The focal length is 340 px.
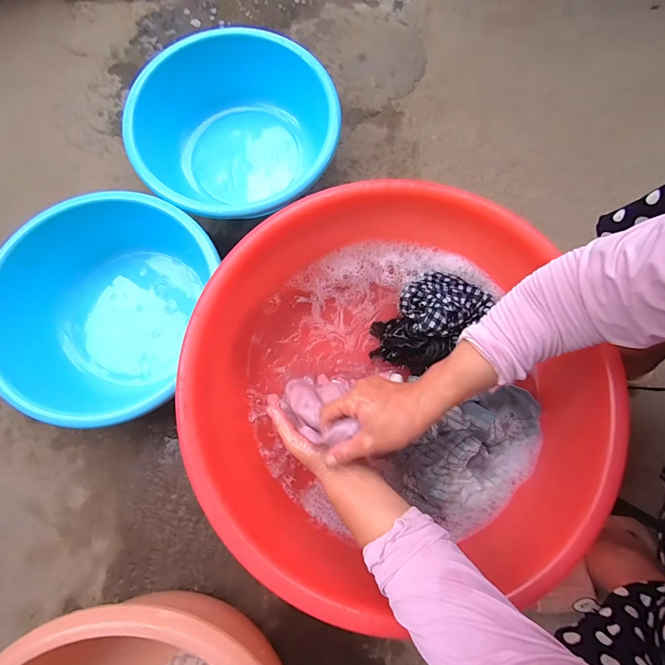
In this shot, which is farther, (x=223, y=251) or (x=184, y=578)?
(x=223, y=251)

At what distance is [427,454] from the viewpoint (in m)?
0.489

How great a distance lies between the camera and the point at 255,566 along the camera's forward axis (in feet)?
1.217

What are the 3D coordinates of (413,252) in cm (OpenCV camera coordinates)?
(13.3, -13.0, 56.4)

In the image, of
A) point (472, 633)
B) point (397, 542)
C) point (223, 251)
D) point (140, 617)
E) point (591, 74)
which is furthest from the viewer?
point (591, 74)

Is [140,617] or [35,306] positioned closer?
[140,617]

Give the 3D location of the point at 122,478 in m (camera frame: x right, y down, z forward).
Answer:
(-0.331, 0.231, 0.545)

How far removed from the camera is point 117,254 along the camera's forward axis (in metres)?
0.581

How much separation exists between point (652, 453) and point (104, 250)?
0.997m

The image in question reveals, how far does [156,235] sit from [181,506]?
0.440 metres

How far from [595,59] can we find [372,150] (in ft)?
1.735

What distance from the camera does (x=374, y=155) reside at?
2.233 ft

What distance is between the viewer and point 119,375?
0.551 m

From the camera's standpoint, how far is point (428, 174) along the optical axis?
680mm

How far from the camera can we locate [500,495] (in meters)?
0.483

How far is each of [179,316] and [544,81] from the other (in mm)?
872

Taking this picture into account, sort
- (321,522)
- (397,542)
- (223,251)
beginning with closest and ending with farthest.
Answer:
1. (397,542)
2. (321,522)
3. (223,251)

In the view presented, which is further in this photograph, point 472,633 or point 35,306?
point 35,306

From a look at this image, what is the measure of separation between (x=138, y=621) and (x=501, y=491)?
1.536 ft

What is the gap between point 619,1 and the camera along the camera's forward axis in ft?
2.377

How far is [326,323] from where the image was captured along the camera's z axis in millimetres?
555

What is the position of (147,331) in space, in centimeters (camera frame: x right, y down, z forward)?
(-31.3, -0.2, 58.4)

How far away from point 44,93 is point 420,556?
1.009 metres
